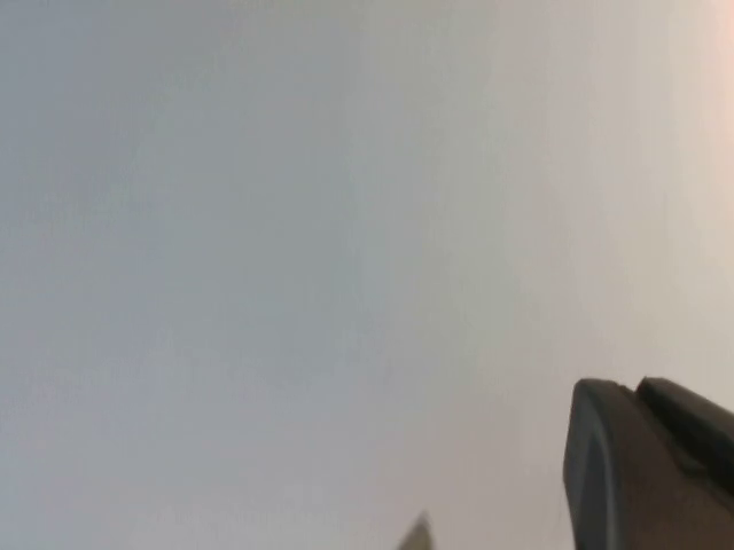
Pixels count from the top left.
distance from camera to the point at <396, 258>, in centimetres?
63.3
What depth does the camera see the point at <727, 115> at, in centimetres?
66.9
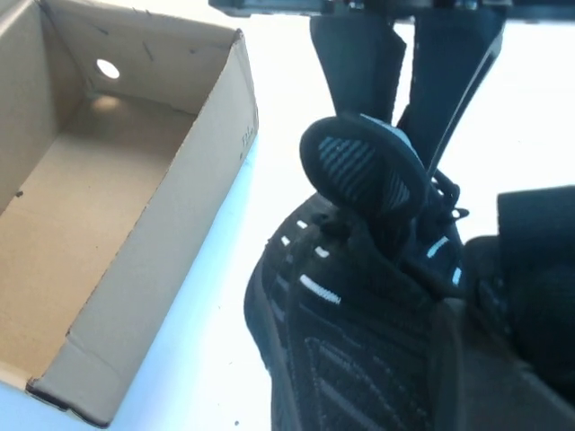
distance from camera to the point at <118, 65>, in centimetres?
55.9
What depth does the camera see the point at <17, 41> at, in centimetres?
50.1
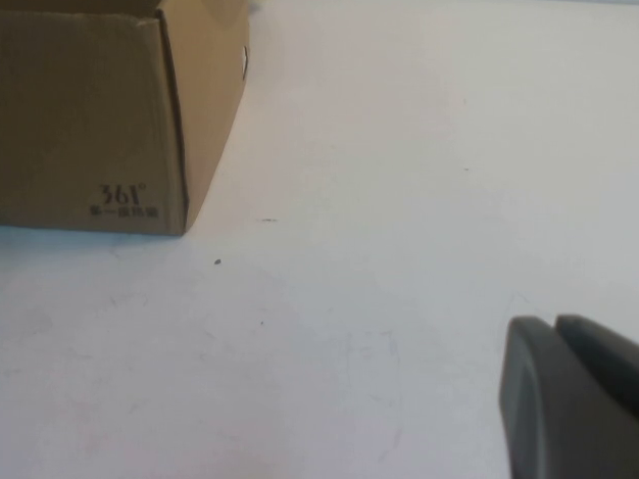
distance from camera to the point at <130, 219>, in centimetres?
34.2
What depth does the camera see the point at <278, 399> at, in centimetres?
26.9
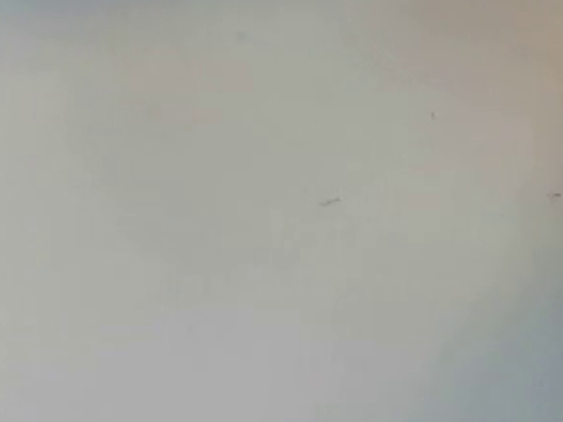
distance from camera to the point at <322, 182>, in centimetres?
34.9
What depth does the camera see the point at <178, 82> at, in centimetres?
35.6
